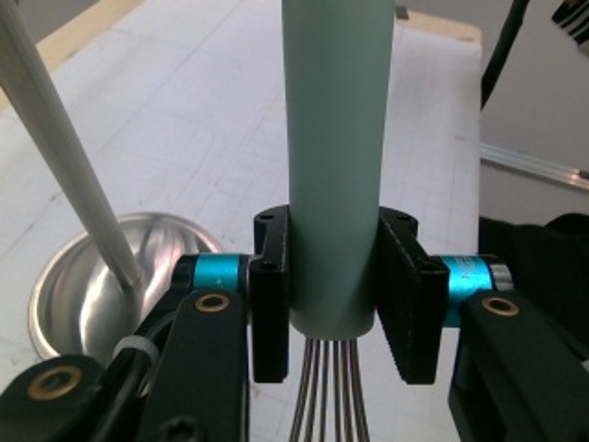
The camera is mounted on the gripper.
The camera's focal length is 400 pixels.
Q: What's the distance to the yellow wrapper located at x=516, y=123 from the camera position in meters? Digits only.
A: No yellow wrapper in this image
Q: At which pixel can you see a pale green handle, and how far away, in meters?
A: x=332, y=157, 0.086 metres
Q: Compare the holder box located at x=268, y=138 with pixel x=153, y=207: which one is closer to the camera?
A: Not in the image
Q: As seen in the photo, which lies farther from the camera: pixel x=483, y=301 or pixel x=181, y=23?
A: pixel x=181, y=23
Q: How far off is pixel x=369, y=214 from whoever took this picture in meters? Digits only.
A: 0.093
